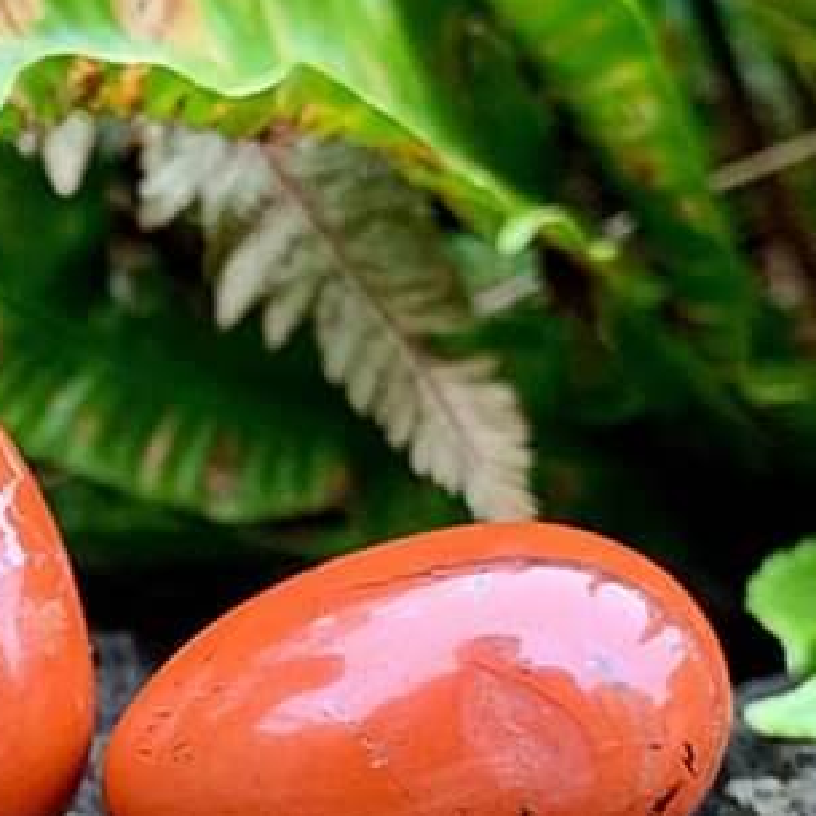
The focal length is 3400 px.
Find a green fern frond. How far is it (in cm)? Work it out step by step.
Location: (351, 295)
Edges: (175, 129), (533, 512)
Apparent span = √((533 - 175)² + (512 - 129)²) = 524 px
True span ≈ 5.1 cm
Depth = focal length × true span / apparent span = 3400 × 5.1 / 524 = 33.1 cm
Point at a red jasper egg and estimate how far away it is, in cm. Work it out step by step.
Location: (426, 729)
Edges: (105, 793), (721, 670)
Apparent span = √((721 - 105)² + (793 - 670)²) = 628 px
True span ≈ 4.6 cm
Depth = focal length × true span / apparent span = 3400 × 4.6 / 628 = 24.9 cm
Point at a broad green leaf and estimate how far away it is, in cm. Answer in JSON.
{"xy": [94, 36], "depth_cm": 29.0}
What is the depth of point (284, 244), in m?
0.33
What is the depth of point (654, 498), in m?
0.36
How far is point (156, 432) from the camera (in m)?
0.35
